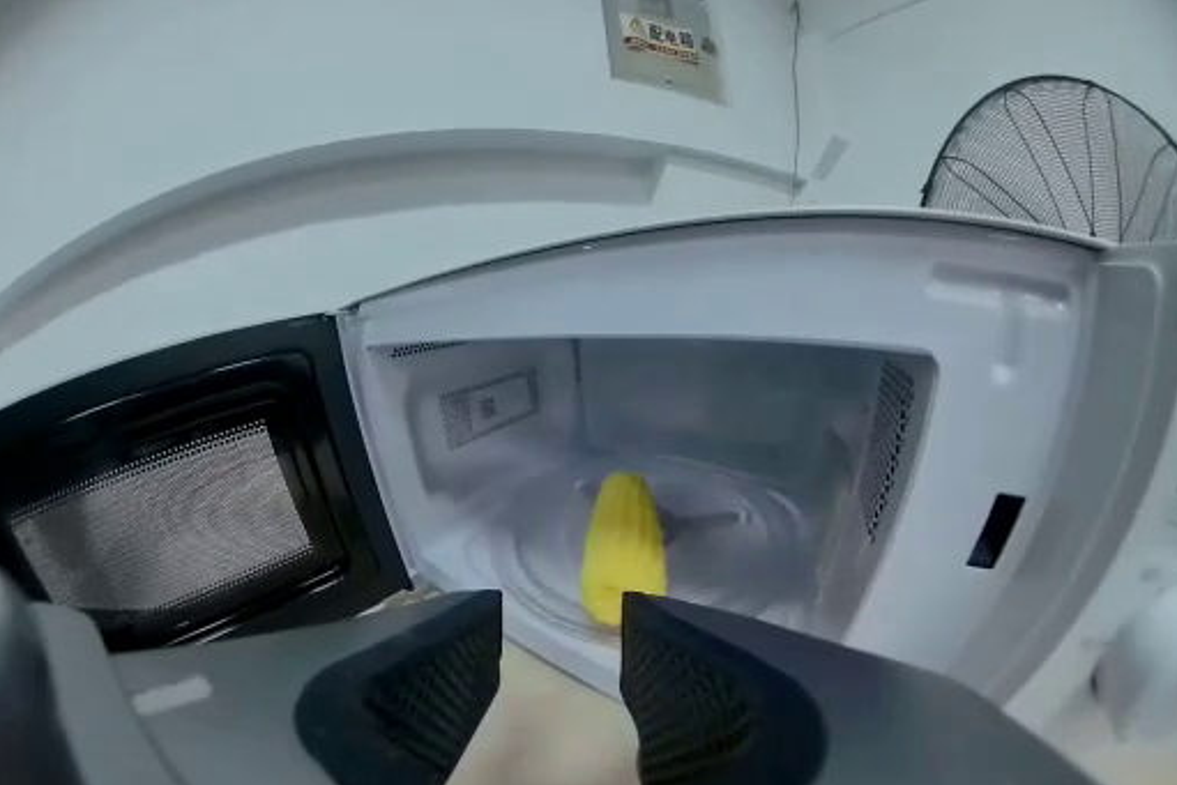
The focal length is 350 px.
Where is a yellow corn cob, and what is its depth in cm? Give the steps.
Pixel: (623, 544)
Opposite edges: (586, 549), (664, 549)
Span in the image = 664 − 586 = 78 px
Physical span ≈ 4.5 cm
Depth = focal length × physical span / span in the image = 350 × 4.5 / 78 = 20.2 cm
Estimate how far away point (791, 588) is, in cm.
20.0
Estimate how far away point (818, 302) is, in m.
0.073
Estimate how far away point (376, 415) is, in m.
0.233
